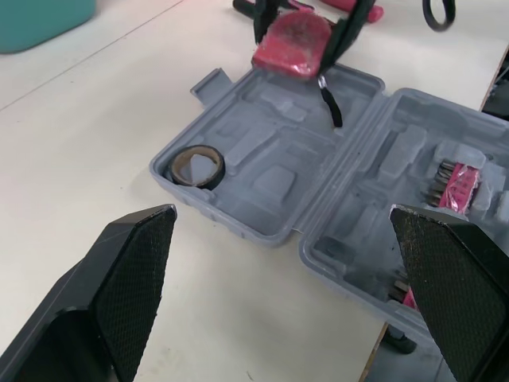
object width the dark tape roll at <184, 154> = 4.5 centimetres
